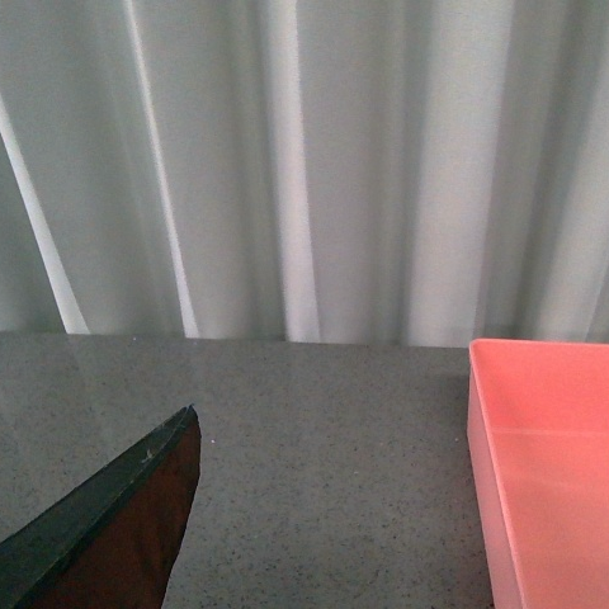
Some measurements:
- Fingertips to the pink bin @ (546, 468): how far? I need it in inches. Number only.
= 16.8
